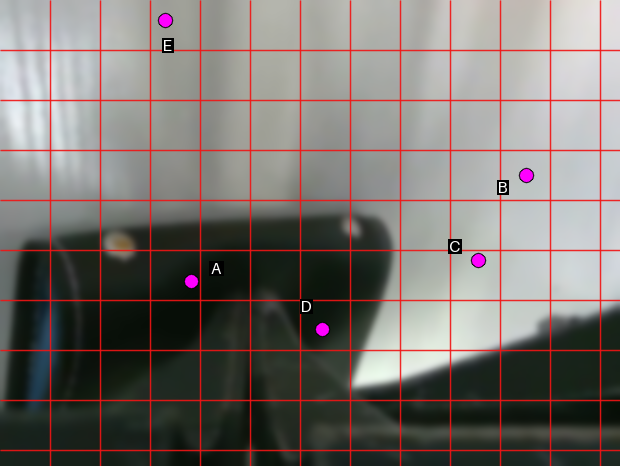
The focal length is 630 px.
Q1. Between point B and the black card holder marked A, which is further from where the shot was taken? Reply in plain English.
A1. That's point B.

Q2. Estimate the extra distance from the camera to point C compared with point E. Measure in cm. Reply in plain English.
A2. The gap is 14.1 cm.

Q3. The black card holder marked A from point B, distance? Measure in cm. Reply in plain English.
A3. It's about 17.3 cm.

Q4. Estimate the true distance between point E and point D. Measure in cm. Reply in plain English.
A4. That's roughly 9.0 cm.

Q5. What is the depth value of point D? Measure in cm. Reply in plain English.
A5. Its depth is about 16.8 cm.

